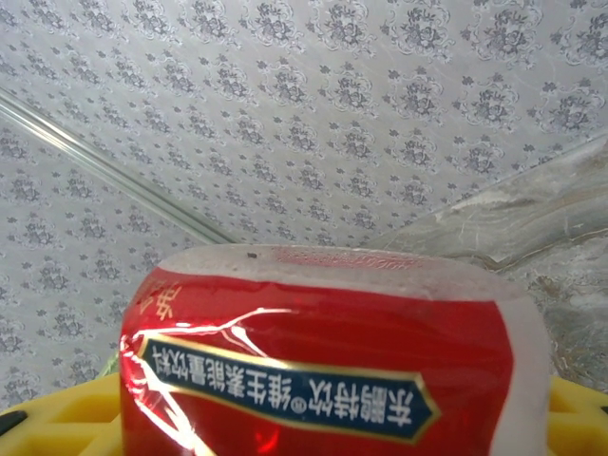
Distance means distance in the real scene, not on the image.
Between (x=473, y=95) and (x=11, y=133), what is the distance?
2.619 ft

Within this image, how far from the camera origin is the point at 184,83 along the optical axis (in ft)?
1.824

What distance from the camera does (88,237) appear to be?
27.99 inches

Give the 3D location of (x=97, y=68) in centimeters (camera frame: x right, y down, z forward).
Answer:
(-32.9, -25.3, 58.1)

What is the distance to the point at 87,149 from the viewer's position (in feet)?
2.443

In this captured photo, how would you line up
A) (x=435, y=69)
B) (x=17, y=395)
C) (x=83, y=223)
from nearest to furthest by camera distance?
(x=435, y=69)
(x=17, y=395)
(x=83, y=223)

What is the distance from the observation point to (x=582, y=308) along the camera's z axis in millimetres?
334

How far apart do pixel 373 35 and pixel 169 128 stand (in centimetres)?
38.7

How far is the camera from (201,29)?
1.574 feet

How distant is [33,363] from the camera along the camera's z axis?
1.959ft

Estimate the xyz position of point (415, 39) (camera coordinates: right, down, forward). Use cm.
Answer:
(12.4, -21.3, 41.4)

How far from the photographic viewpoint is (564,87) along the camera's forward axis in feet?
1.340

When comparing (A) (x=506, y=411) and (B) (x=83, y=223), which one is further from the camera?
(B) (x=83, y=223)

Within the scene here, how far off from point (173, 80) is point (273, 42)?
0.184 m

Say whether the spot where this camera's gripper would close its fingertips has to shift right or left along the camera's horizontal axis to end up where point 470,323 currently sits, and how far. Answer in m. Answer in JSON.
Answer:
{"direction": "right", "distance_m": 0.020}

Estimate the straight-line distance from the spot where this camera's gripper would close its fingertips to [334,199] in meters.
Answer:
0.579

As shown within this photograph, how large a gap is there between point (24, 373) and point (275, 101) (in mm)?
584

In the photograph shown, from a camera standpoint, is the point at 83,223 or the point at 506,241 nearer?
the point at 506,241

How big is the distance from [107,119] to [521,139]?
2.195ft

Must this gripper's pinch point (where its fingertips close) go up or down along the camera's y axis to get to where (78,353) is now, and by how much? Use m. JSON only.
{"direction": "down", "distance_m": 0.182}

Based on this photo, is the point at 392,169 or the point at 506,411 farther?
the point at 392,169

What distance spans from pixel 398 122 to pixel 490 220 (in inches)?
7.05

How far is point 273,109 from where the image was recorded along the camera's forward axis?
547 millimetres

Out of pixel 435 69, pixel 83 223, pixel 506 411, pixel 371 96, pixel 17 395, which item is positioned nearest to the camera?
pixel 506 411

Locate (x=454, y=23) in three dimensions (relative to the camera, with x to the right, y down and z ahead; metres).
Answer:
(0.159, -0.218, 0.391)

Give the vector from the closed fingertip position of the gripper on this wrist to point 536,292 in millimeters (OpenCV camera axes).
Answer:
(237, 30, 285)

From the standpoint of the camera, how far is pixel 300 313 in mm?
46
